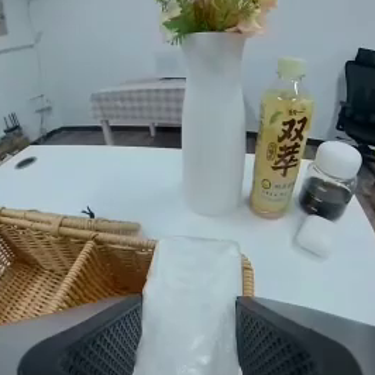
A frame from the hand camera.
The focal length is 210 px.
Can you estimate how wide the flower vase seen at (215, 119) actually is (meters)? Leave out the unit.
0.079
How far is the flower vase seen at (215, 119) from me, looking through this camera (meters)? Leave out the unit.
0.241
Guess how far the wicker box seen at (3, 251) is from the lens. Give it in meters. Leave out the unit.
0.225
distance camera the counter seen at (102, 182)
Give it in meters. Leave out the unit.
0.406
